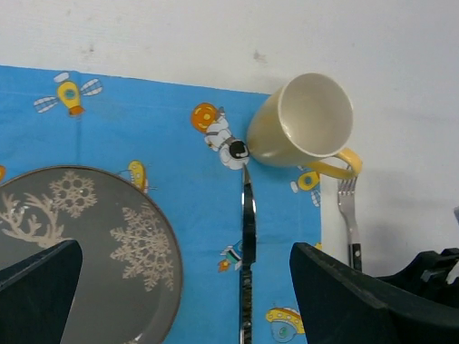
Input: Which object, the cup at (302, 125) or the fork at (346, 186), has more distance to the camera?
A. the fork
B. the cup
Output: A
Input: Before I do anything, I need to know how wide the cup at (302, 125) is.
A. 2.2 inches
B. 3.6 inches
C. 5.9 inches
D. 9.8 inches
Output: B
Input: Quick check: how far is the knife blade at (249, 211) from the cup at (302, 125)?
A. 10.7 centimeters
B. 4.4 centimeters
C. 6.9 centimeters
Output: A
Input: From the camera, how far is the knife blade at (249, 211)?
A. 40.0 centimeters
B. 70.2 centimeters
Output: A
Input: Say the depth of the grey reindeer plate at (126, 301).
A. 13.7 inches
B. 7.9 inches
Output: A
